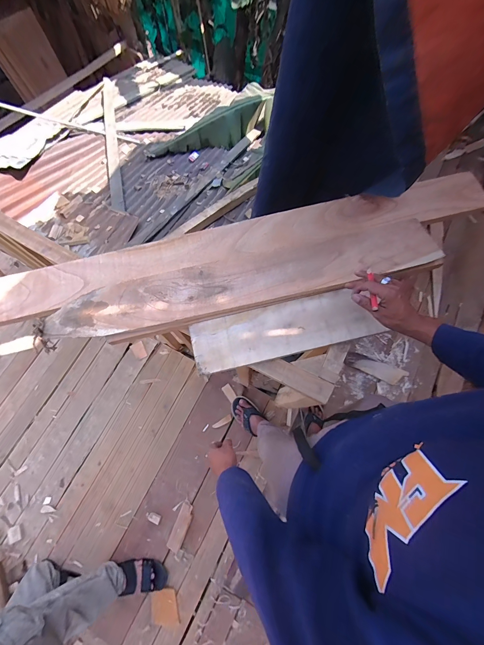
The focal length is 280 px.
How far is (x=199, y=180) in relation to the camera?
248.2 centimetres

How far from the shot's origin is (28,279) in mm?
700

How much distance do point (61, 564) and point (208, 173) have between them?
2.80 metres

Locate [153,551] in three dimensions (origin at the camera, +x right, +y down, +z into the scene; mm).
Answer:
(-373, 961, 1174)

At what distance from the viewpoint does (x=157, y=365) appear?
139.8 cm

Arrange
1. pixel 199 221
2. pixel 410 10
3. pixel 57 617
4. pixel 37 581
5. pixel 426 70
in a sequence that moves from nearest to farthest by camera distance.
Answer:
pixel 410 10 → pixel 426 70 → pixel 57 617 → pixel 37 581 → pixel 199 221

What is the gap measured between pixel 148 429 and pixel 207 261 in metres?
0.97

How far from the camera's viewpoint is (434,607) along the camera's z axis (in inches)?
5.99

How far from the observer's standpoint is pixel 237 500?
1.425ft

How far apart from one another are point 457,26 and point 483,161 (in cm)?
204.6

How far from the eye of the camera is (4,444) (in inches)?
51.39

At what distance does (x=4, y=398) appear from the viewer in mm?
1400

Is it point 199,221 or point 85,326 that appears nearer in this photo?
point 85,326

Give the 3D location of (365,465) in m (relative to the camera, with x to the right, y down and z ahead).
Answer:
(0.132, 0.153, 0.299)

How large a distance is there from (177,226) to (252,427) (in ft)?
5.54

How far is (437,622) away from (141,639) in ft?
5.04

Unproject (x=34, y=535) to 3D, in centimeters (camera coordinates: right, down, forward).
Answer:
(-89.4, 91.9, 120.6)

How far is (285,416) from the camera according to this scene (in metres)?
1.32

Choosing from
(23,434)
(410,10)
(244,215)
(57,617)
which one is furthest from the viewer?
(244,215)

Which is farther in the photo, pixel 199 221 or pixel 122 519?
pixel 199 221

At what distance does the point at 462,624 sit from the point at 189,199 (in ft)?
8.33

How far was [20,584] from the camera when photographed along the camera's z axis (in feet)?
3.42
